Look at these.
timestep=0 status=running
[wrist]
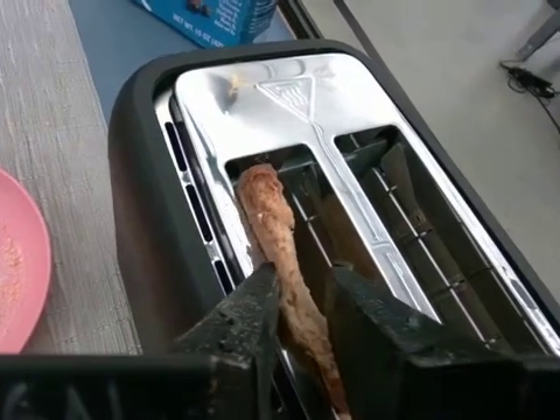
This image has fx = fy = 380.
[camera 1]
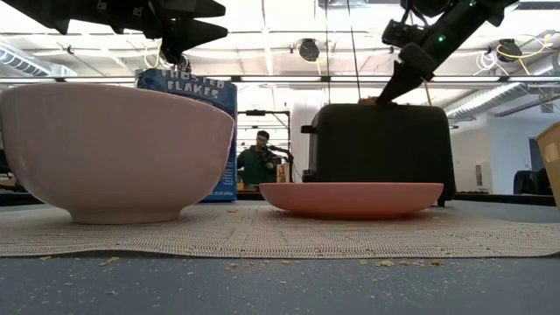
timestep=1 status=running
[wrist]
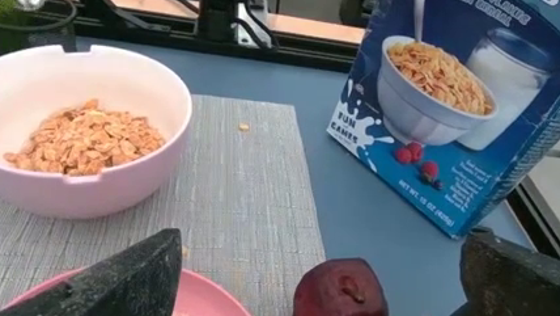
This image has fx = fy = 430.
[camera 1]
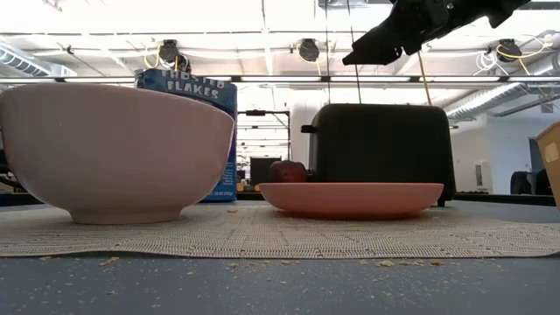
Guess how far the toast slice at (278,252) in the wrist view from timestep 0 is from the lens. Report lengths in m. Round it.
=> approx. 0.11 m
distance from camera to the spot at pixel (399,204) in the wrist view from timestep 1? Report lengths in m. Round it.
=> approx. 0.45 m
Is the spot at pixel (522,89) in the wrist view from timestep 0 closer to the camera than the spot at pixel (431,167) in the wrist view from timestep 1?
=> no
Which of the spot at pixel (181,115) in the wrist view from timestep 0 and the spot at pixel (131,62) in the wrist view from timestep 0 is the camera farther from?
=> the spot at pixel (131,62) in the wrist view from timestep 0
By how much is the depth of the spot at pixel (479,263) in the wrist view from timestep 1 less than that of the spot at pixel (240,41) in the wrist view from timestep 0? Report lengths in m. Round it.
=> 0.28 m
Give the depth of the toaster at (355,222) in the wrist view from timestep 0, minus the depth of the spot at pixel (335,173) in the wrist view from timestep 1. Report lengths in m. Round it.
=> -0.34 m
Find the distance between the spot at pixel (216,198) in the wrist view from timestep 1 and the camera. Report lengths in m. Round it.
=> approx. 0.41 m
